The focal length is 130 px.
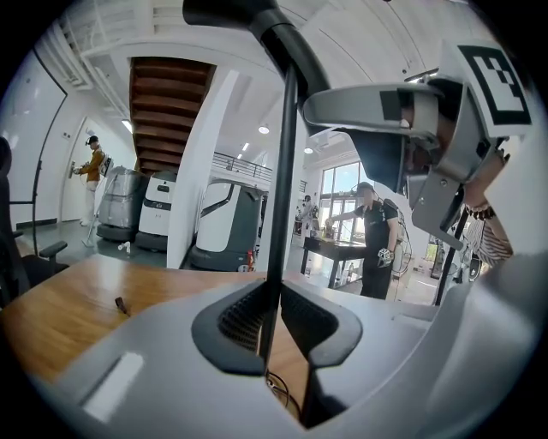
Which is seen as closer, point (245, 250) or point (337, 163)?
point (245, 250)

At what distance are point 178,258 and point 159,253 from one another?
681 mm

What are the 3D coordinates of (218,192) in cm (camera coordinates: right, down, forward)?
(-59.0, -27.6, 132.6)

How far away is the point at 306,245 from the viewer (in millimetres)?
1506

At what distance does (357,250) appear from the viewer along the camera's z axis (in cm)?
122.9

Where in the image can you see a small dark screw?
[121, 304]

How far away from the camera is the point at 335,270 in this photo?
114.8 cm

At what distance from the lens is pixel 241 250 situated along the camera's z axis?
1.419 meters

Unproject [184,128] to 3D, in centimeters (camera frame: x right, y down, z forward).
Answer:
(-145.4, -147.4, 161.7)

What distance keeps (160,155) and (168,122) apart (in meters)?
0.780

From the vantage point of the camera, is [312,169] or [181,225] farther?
[312,169]

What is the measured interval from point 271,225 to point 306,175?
7.532 m

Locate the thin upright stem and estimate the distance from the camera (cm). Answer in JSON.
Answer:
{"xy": [282, 172], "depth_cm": 9.5}

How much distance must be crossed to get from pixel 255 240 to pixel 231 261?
36.9 centimetres

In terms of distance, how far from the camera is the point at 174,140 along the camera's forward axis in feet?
5.682

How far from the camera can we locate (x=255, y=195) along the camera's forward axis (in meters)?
1.459

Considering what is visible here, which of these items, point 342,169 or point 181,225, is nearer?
point 181,225

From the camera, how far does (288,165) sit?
0.095 m

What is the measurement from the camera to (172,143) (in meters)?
1.813
